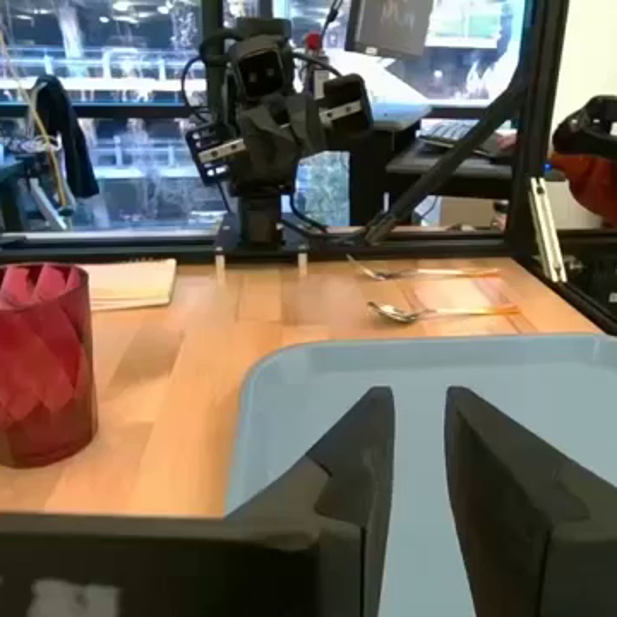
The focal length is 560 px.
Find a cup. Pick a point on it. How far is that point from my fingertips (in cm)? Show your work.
Where the fingertips would meet: pixel (416, 411), depth ≈ 11.0 cm
Cup: pixel (7, 314), depth ≈ 31.7 cm
Ahead = object depth − fingertip depth = 31.7 − 11.0 = 20.7 cm
Right of the fingertips ≈ -21.6 cm
Down from the fingertips ≈ -1.9 cm
Distance = √(ahead² + right² + down²) = √(20.7² + (-21.6)² + (-1.9)²) = 30.0 cm
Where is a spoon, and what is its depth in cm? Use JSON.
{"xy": [400, 316], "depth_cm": 60.2}
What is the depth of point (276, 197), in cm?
73.8
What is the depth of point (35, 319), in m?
0.33
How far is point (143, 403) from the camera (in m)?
0.43
